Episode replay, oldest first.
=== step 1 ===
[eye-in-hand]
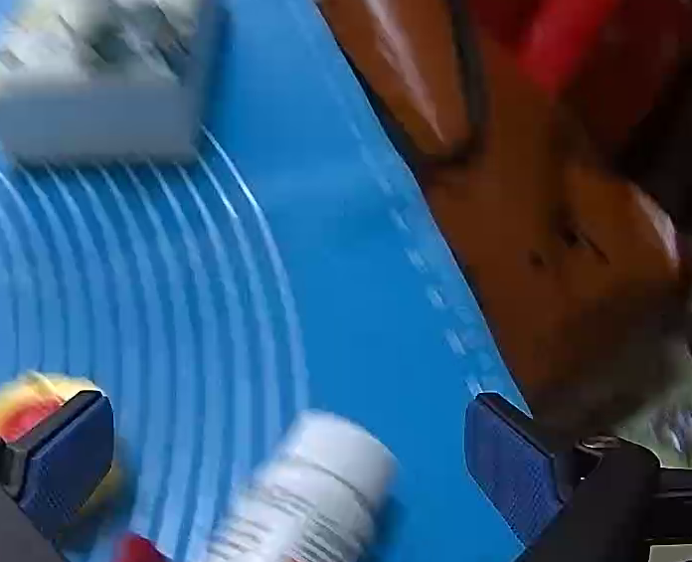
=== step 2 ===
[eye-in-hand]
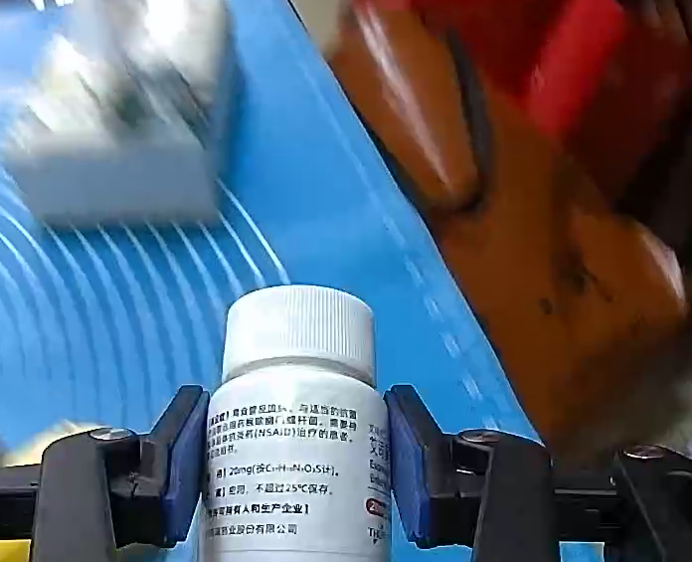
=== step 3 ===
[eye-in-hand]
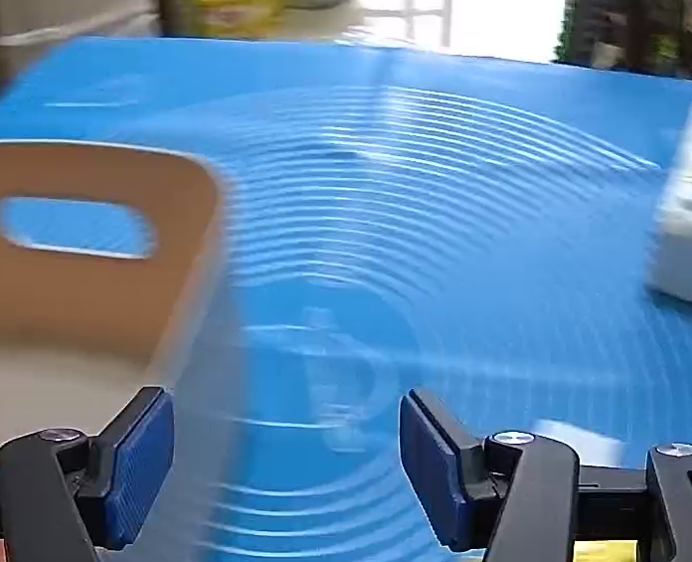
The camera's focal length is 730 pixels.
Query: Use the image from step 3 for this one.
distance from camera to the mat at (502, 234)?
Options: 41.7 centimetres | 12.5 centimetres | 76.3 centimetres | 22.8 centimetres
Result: 41.7 centimetres
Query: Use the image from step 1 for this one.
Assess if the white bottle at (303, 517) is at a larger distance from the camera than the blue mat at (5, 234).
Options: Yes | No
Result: No
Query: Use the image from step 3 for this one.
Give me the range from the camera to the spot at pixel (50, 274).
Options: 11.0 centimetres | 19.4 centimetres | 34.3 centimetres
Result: 34.3 centimetres
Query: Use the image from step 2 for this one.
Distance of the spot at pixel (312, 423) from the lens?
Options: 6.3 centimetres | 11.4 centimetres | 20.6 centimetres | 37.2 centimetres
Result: 11.4 centimetres
